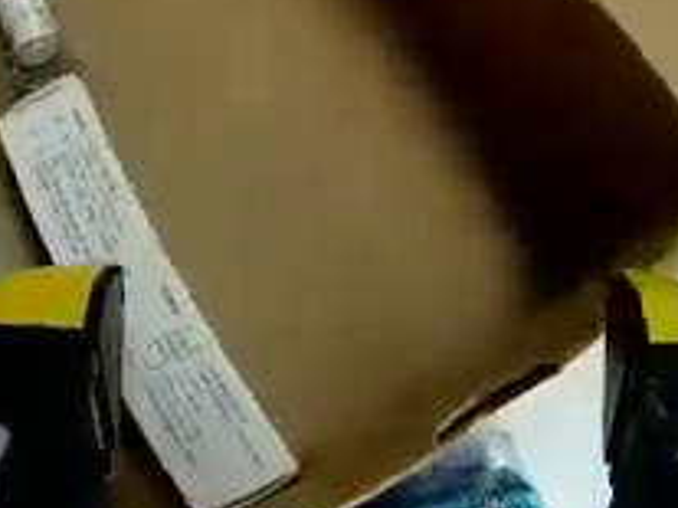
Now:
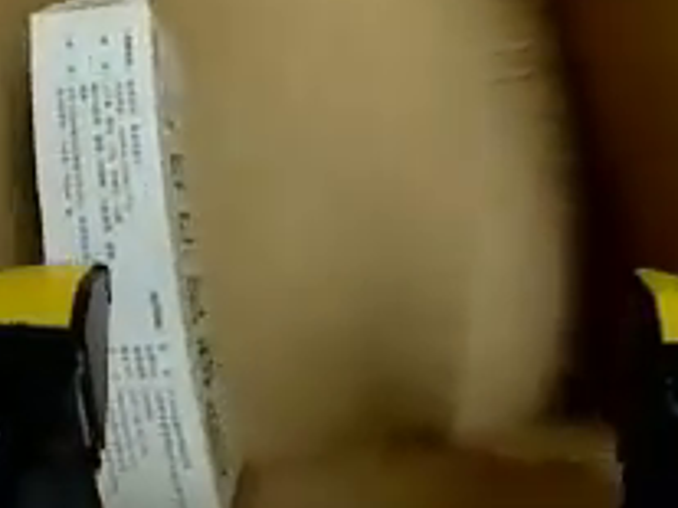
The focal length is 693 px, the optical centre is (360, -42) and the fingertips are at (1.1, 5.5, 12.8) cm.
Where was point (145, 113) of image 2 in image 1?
[108, 159]
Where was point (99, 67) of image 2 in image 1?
[61, 139]
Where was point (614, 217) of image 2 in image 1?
[513, 147]
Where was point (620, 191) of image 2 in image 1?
[509, 123]
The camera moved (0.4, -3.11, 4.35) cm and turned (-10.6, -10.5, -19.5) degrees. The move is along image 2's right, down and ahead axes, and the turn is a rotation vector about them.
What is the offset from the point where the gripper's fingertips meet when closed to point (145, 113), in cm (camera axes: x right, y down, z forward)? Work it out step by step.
Same point in image 1: (108, 159)
Lens distortion: large, but it mostly cancels out here
With the camera's turn undone = (108, 159) rotated by (10.6, 10.5, 19.5) degrees = (220, -46)
Shift in y = -46 - 113 = -159 px
Pixels from centre = -46 - (-42) = -4 px
Depth = (focal length * move down - pixels from centre * move ahead) / shift = (693 * (-3.11) - (-4) * 4.35) / (-159) = (-2155.23 - (-17.4)) / (-159) = -2137.83 / (-159) = 13.4 cm
Right of the camera: about -4.4 cm
Down from the camera: about 3.2 cm
From the fingertips = (right, down, depth) - fingertips = (-4.4, 3.2, 13.4) - (1.1, 5.5, 12.8) = (-5.5, -2.3, 0.6) cm
If I closed now, would that point be between the fingertips? no
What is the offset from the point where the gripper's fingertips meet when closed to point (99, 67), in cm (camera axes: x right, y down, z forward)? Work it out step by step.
Same point in image 1: (61, 139)
Lens distortion: large, but it mostly cancels out here
With the camera's turn undone = (61, 139) rotated by (10.6, 10.5, 19.5) degrees = (186, -78)
Shift in y = -78 - 67 = -145 px
Pixels from centre = -78 - (-42) = -36 px
Depth = (focal length * move down - pixels from centre * move ahead) / shift = (693 * (-3.11) - (-36) * 4.35) / (-145) = (-2155.23 - (-156.6)) / (-145) = -1998.63 / (-145) = 13.8 cm
Right of the camera: about -5.5 cm
Down from the camera: about 2.3 cm
From the fingertips = (right, down, depth) - fingertips = (-5.5, 2.3, 13.8) - (1.1, 5.5, 12.8) = (-6.6, -3.2, 1.0) cm
If I closed now, would that point be between the fingertips? no
